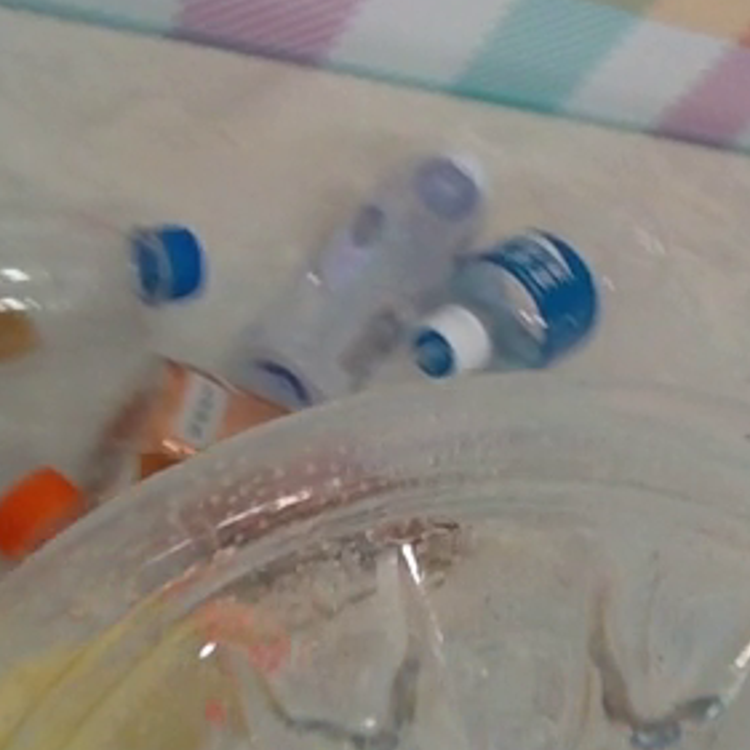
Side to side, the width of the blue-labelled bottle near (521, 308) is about 7.9 centimeters.
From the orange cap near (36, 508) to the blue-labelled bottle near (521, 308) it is 22.1 centimeters.
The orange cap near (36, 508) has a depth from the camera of 33.8 centimeters.
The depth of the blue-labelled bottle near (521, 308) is 47.9 centimeters.
